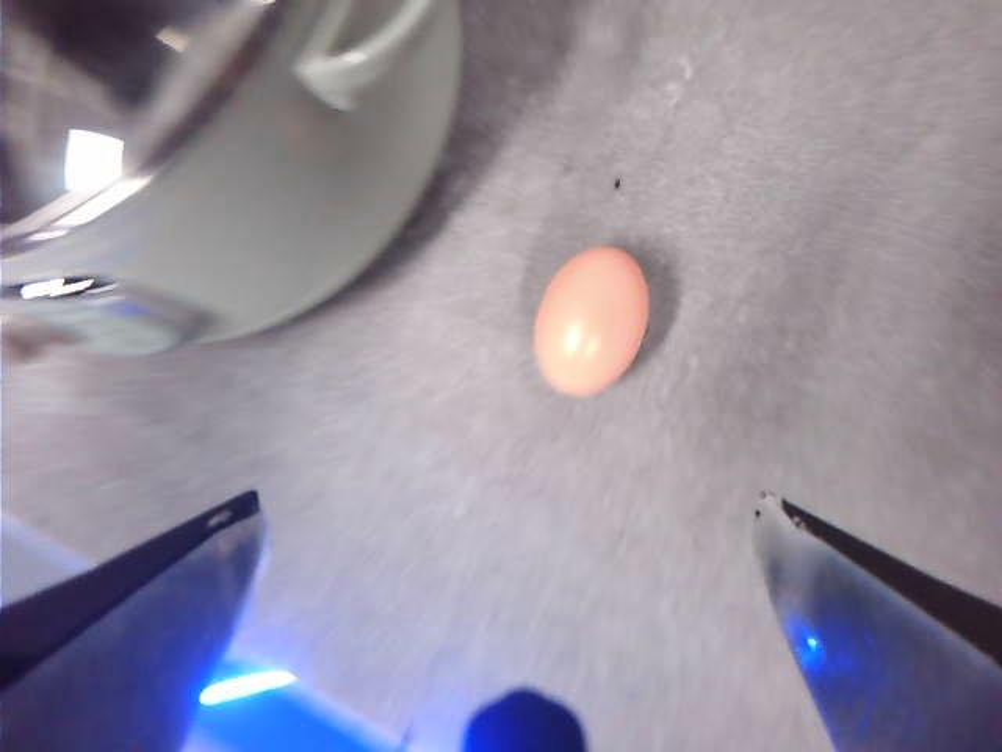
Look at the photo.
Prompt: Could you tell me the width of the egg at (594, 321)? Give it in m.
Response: 0.043 metres

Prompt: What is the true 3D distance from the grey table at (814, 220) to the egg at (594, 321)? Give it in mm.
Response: 103 millimetres

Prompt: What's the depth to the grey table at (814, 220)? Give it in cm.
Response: 28.8 centimetres

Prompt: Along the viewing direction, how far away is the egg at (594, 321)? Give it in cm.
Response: 26.8 centimetres

